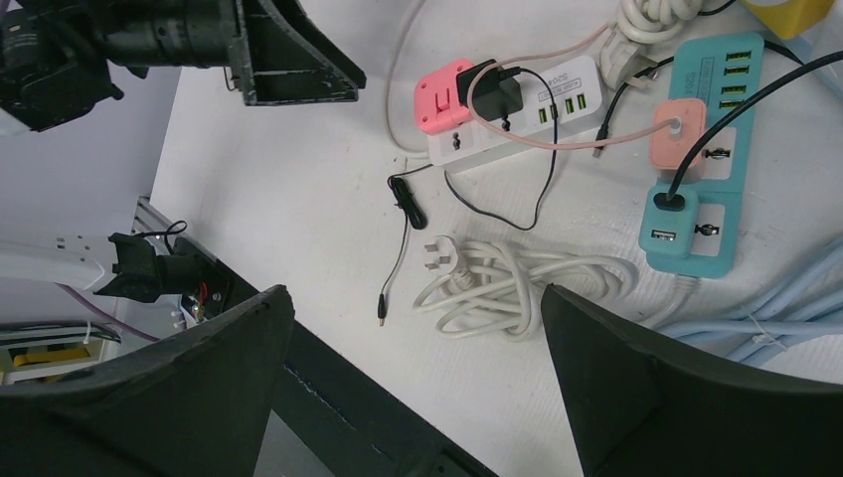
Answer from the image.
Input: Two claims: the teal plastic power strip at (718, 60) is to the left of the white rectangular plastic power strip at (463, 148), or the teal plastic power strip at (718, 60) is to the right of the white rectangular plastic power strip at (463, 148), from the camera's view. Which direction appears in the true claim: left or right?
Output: right
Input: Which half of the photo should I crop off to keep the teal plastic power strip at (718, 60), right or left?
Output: left
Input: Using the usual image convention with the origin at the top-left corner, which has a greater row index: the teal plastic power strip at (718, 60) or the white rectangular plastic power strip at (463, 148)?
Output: the white rectangular plastic power strip
